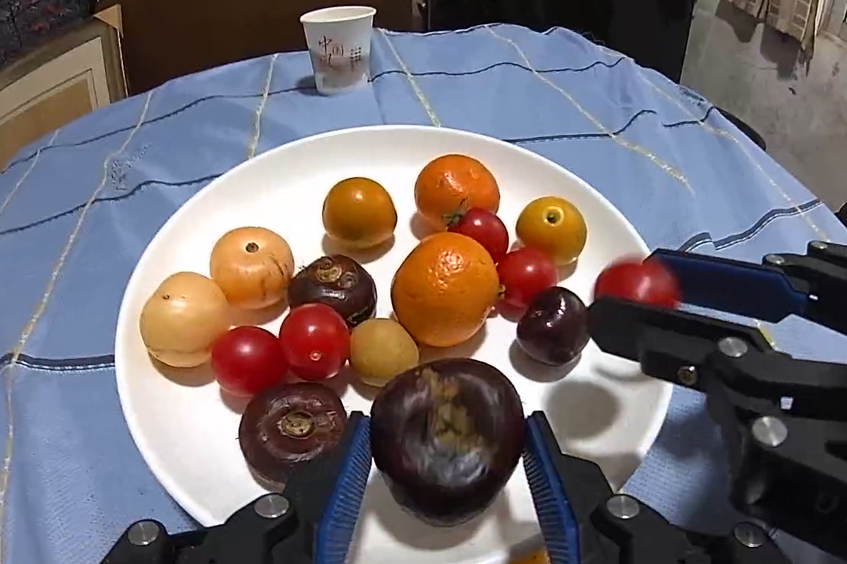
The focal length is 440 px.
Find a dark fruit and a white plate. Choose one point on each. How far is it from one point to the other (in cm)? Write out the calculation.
Dark fruit: pixel (445, 423), depth ≈ 11.1 cm
White plate: pixel (604, 410), depth ≈ 17.0 cm
Offset in the image plane ≈ 6.6 cm
Depth offset = 17.0 - 11.1 = 5.9 cm
Total distance = √(offset in the image plane² + depth offset²) = √(6.6² + 5.9²) = 8.9 cm
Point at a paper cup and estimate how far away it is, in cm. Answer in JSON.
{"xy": [338, 33], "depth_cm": 33.2}
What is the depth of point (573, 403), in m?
0.179
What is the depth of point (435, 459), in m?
0.106
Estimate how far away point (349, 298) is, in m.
0.184
